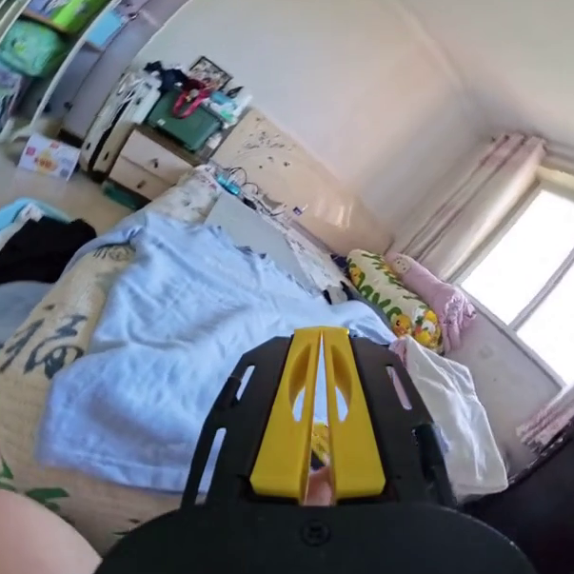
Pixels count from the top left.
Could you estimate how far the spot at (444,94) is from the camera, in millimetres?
Maybe 2064 millimetres.
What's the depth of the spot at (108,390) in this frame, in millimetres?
Depth: 173 millimetres.
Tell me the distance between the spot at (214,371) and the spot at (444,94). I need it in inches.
That's roughly 126.3 inches.
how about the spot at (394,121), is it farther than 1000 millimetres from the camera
yes
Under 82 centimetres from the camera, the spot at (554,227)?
no
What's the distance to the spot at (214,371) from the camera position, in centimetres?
29.5 centimetres or so.
